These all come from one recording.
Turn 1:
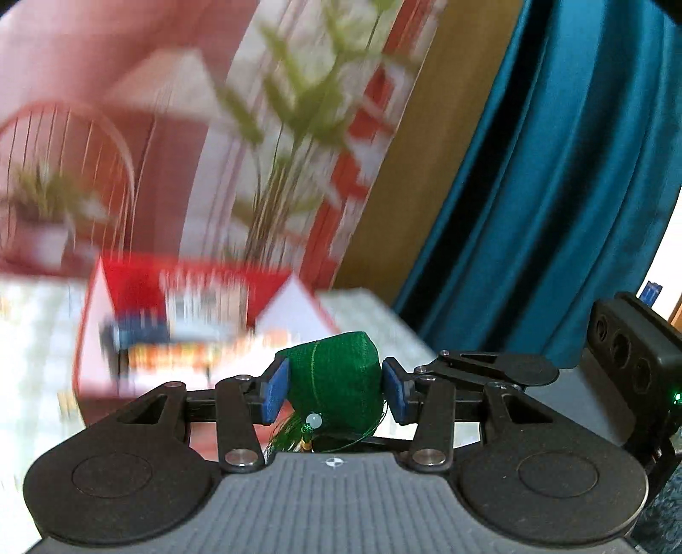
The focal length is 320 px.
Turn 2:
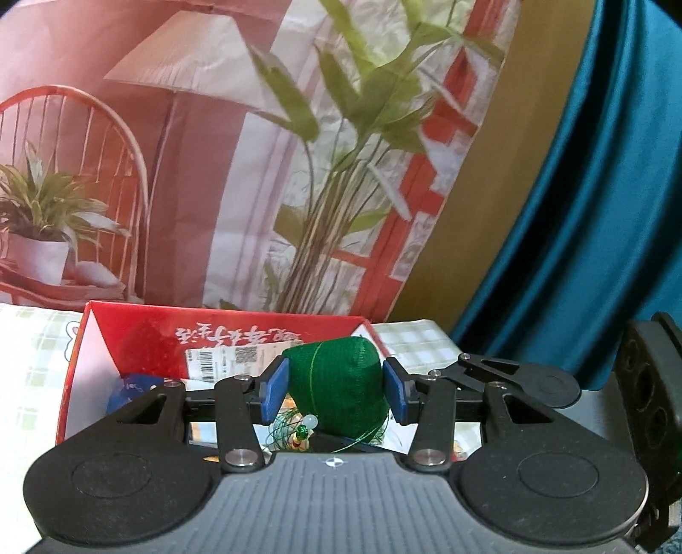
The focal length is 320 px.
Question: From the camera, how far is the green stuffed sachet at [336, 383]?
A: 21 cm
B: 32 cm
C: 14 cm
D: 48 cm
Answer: C

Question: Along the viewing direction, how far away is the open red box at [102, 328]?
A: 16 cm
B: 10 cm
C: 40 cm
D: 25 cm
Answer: D

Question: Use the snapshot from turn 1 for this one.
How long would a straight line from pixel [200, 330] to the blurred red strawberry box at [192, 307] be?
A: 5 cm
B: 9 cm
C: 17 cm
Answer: A

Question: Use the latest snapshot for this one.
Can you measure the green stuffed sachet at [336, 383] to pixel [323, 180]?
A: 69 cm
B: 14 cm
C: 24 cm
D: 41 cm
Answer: D

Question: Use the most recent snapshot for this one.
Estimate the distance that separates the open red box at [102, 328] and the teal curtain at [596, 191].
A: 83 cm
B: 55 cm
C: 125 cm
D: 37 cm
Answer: A

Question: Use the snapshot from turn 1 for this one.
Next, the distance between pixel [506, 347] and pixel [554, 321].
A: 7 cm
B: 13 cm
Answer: B

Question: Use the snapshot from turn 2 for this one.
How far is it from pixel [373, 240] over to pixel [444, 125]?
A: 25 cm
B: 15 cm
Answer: A

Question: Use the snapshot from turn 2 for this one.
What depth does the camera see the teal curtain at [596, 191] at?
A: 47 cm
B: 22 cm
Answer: A

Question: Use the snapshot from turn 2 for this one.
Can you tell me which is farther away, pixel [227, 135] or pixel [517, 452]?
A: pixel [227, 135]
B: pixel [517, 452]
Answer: A

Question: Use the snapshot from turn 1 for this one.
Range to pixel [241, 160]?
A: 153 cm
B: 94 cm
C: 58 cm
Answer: C

